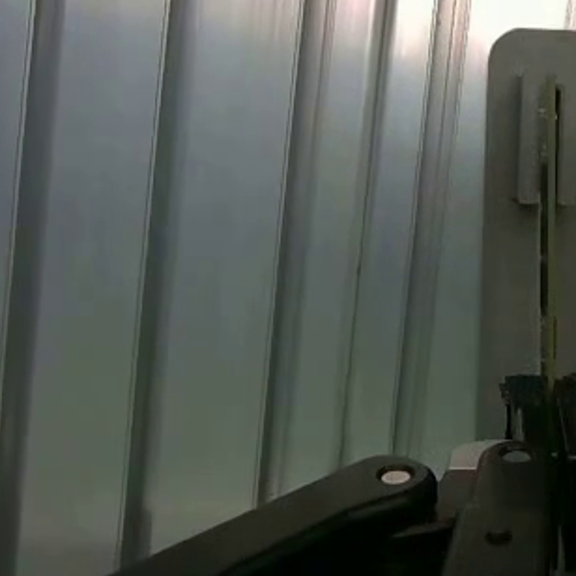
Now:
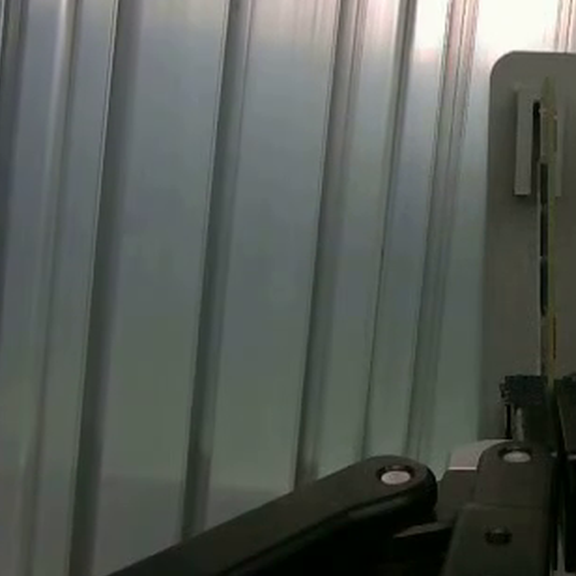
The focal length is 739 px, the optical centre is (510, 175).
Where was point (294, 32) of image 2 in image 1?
[252, 6]
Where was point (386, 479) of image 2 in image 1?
on the gripper
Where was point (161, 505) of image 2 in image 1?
out of view
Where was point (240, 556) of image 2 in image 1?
on the gripper
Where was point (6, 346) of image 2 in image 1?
out of view
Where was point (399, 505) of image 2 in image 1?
on the gripper
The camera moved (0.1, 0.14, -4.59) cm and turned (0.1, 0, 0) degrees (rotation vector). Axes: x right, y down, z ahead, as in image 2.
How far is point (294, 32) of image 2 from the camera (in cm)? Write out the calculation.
Match in image 1: (252, 6)
Lens distortion: small
Corrected for the turn = (252, 6) rotated by (-0.1, 0, 0) degrees = (252, 7)
Shift in x = 252 - 294 = -42 px
Pixels from centre = 252 - 510 = -258 px
Depth = (focal length × move right - pixels from centre × move ahead) / shift = (739 × 0.1 - (-258) × (-4.59)) / (-42) = (73.9 - 1184.22) / (-42) = -1110.32 / (-42) = 26.4 cm
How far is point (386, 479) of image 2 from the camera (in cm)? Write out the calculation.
Match in image 1: it moves with the camera, so can't triangulate
Estimated depth ≈ 10.0 cm
